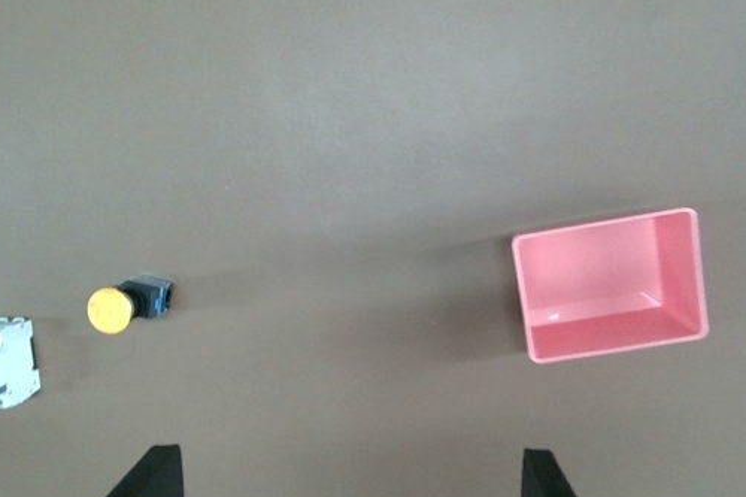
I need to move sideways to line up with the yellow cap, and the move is 228 mm left.
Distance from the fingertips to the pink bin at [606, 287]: 424 mm.
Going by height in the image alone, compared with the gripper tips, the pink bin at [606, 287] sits higher.
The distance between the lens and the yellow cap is 485 mm.
